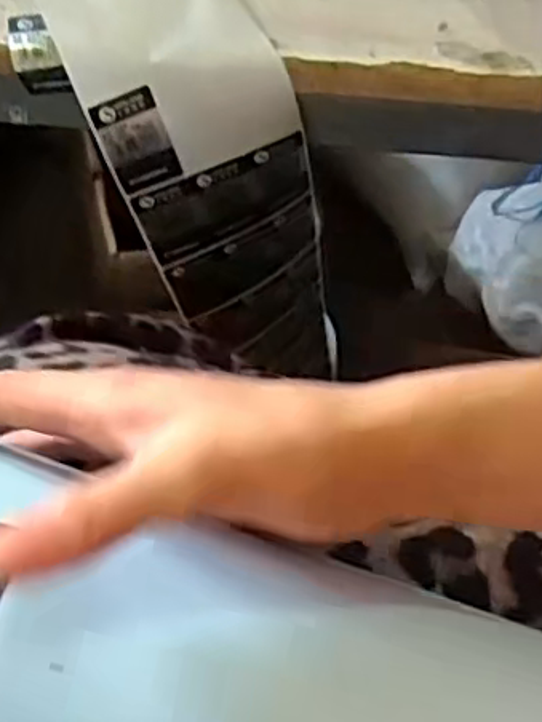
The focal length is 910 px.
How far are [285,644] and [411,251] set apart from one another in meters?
0.84

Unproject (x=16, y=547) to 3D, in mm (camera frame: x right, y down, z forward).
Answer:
(-69, 50, 246)

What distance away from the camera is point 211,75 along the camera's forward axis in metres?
0.44

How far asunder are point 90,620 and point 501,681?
128 millimetres

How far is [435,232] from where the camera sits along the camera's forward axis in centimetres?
104.9

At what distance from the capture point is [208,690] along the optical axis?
0.27m

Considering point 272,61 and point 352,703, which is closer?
point 352,703

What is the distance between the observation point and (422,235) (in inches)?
41.56

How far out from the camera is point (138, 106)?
1.426 feet

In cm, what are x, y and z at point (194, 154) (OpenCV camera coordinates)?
(-4.0, -10.7, 46.1)

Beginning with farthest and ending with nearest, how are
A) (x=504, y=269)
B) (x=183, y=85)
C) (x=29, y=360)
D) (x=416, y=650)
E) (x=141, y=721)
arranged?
(x=504, y=269) > (x=183, y=85) > (x=29, y=360) > (x=416, y=650) > (x=141, y=721)

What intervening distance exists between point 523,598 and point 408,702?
5.16 inches

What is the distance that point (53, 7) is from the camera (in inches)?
16.92

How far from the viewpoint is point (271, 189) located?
496 mm

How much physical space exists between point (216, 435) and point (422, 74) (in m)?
0.26

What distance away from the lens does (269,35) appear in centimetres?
44.8

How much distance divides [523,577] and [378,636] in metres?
0.13

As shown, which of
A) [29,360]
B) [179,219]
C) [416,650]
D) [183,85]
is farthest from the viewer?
[179,219]

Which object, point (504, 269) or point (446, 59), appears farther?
point (504, 269)

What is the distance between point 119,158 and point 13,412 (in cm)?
18.7

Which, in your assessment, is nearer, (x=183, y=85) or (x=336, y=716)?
(x=336, y=716)

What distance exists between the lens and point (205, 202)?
483mm

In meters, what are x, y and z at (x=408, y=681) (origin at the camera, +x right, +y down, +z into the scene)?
(0.041, 0.096, 0.284)
